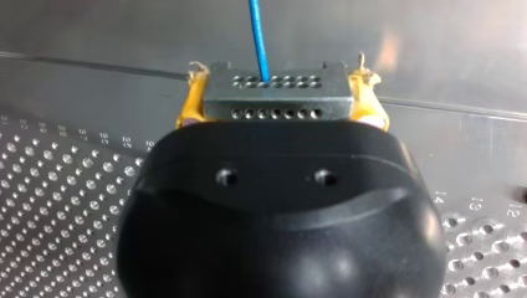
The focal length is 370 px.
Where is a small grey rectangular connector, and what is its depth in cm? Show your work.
Position in the image: (306, 94)
Opposite edges: (205, 91), (351, 91)
Apparent size = 351 - 205 = 146 px
Physical size ≈ 4.7 cm
Distance = focal length * physical size / apparent size = 370 * 4.7 / 146 = 11.9 cm
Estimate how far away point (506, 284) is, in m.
0.233
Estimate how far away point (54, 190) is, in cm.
33.1
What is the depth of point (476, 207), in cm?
22.0
